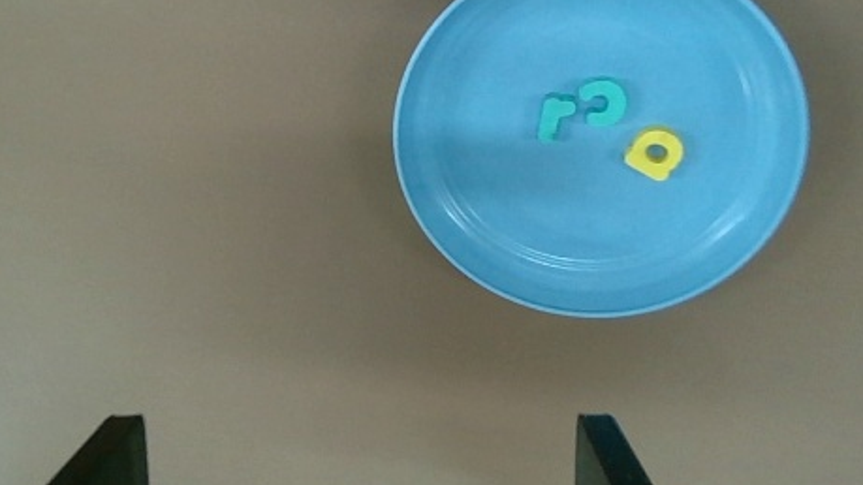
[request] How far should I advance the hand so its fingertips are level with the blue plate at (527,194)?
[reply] Roughly 23.1 centimeters.
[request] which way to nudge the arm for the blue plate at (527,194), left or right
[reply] Right.
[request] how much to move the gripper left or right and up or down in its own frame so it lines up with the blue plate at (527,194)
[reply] Right by 7.3 centimeters, up by 2.1 centimeters.
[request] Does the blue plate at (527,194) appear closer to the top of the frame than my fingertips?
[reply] Yes.
